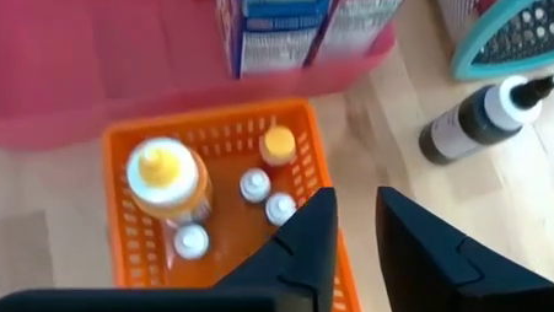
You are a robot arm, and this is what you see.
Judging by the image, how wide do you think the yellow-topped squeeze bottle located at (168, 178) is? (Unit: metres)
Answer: Around 0.035m.
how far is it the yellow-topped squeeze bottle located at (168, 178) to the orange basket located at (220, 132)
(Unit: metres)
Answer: Around 0.078m.
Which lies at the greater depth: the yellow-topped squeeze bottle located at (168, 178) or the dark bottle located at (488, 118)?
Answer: The dark bottle.
